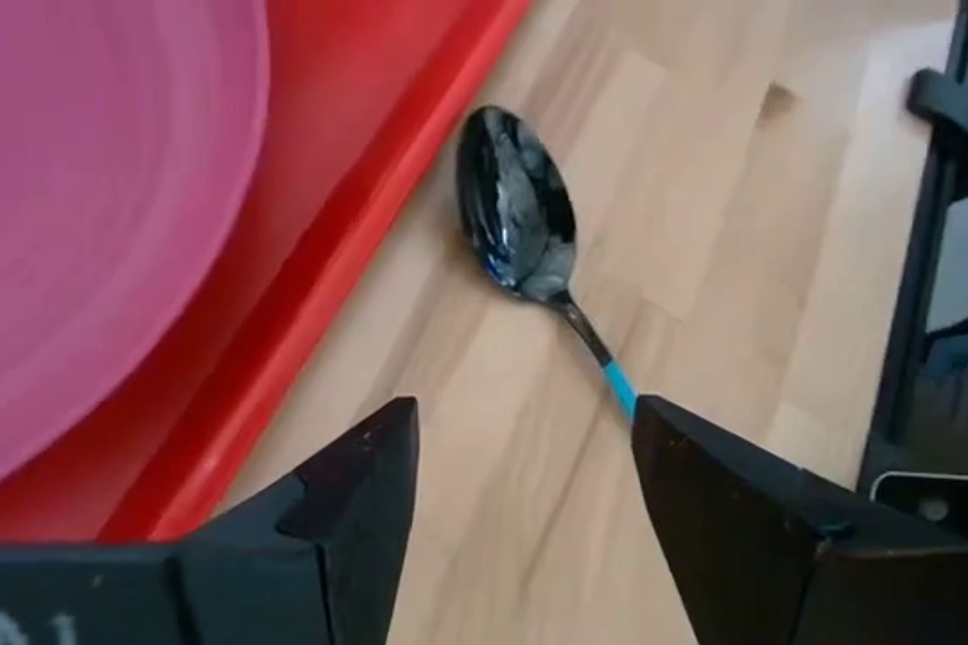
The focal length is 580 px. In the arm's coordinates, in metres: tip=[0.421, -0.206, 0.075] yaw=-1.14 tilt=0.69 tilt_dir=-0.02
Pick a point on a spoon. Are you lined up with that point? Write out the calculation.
Spoon: at (517, 215)
Spot straight below the gripper: (427, 450)
Error right in the picture ≈ 0.022 m
Error up in the picture ≈ 0.070 m
Picture right, in the arm's axes = (cos(yaw), sin(yaw)) = (cos(-1.14), sin(-1.14)) = (0.418, -0.909)
Picture up, in the arm's axes = (-sin(yaw), cos(yaw)) = (0.909, 0.418)
Move = error right × picture right + error up × picture up = 0.022 × (0.418, -0.909) + 0.070 × (0.909, 0.418) = (0.073, 0.009) m
Goal = tip + move = (0.421, -0.206) + (0.073, 0.009) = (0.494, -0.197) m
Length of the move = √(0.073² + 0.009²) = 0.074 m
Lined up (within 0.02 m)? 0.074 ≥ 0.02, so no
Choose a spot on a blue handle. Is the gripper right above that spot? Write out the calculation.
Blue handle: at (613, 373)
Spot straight below the gripper: (427, 450)
Error right in the picture ≈ 0.061 m
Error up in the picture ≈ 0.025 m
Picture right, in the arm's axes = (cos(yaw), sin(yaw)) = (cos(-1.14), sin(-1.14)) = (0.418, -0.909)
Picture up, in the arm's axes = (-sin(yaw), cos(yaw)) = (0.909, 0.418)
Move = error right × picture right + error up × picture up = 0.061 × (0.418, -0.909) + 0.025 × (0.909, 0.418) = (0.048, -0.045) m
Goal = tip + move = (0.421, -0.206) + (0.048, -0.045) = (0.469, -0.251) m
Length of the move = √(0.048² + (-0.045)²) = 0.066 m
Lined up (within 0.02 m)? 0.066 ≥ 0.02, so no
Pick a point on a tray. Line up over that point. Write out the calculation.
Tray: at (382, 63)
Spot straight below the gripper: (427, 450)
Error right in the picture ≈ -0.019 m
Error up in the picture ≈ 0.129 m
Picture right, in the arm's axes = (cos(yaw), sin(yaw)) = (cos(-1.14), sin(-1.14)) = (0.418, -0.909)
Picture up, in the arm's axes = (-sin(yaw), cos(yaw)) = (0.909, 0.418)
Move = error right × picture right + error up × picture up = -0.019 × (0.418, -0.909) + 0.129 × (0.909, 0.418) = (0.109, 0.071) m
Goal = tip + move = (0.421, -0.206) + (0.109, 0.071) = (0.530, -0.135) m
Length of the move = √(0.109² + 0.071²) = 0.130 m
Already lined up (within 0.02 m)? 0.130 ≥ 0.02, so no
